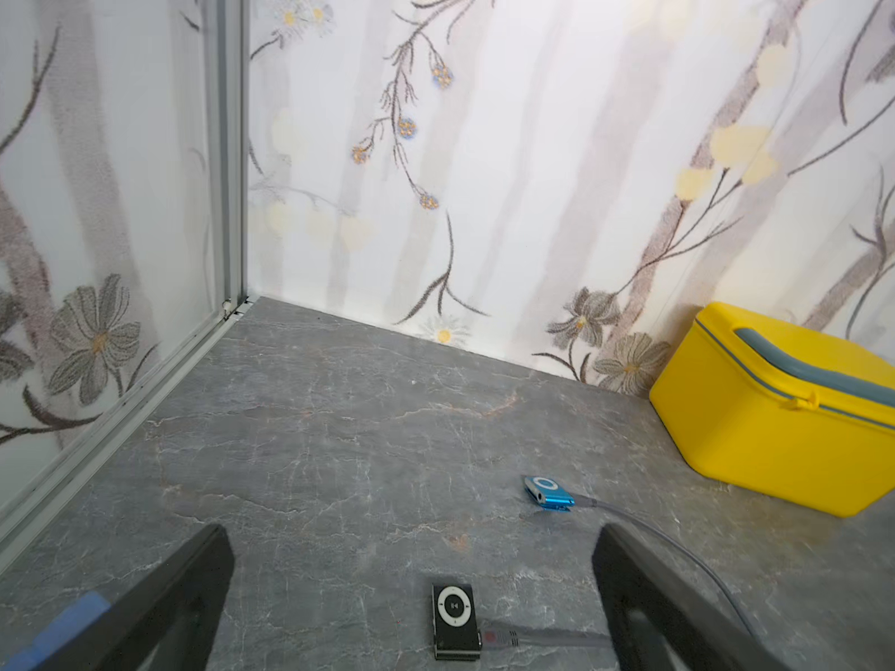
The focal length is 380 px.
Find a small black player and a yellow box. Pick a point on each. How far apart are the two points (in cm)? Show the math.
Small black player: at (456, 637), depth ≈ 24.1 cm
Yellow box: at (792, 415), depth ≈ 37.4 cm
Gap in the image plane ≈ 36.8 cm
Depth gap = 37.4 − 24.1 = 13.3 cm
Distance = √(gap in the image plane² + depth gap²) = √(36.8² + 13.3²) = 39.1 cm
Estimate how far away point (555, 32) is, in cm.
38.7
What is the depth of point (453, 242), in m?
0.498
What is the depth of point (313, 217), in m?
0.486
